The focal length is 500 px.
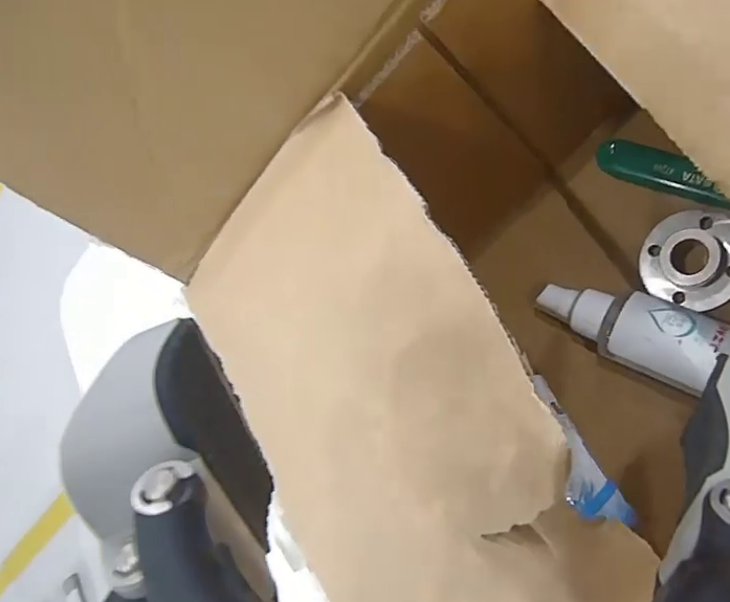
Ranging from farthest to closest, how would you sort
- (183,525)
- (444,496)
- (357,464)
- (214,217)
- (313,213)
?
(214,217), (313,213), (357,464), (444,496), (183,525)

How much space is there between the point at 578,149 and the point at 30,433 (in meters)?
2.240

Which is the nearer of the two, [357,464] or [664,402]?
[357,464]

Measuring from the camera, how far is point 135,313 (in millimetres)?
571

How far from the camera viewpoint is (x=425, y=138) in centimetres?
24.8

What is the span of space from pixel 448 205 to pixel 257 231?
12.2cm

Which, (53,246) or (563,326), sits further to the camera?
(53,246)

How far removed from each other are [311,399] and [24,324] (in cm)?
227.8

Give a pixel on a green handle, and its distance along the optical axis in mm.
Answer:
(668, 173), 256 mm

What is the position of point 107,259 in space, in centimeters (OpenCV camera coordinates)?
(-28.3, -4.5, 61.4)

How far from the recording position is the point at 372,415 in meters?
0.170

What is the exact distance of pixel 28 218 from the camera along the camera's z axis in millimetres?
2156

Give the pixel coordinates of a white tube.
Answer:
(651, 328)

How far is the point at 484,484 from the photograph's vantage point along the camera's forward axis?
0.459ft

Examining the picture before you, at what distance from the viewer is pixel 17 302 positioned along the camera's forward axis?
2.147 meters

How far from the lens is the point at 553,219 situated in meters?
0.298

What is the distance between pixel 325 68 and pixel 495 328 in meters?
0.128

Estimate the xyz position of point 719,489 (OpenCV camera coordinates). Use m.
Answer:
(0.060, 0.032, 0.073)

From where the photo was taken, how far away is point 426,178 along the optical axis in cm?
27.3

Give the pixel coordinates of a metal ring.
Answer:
[690,262]
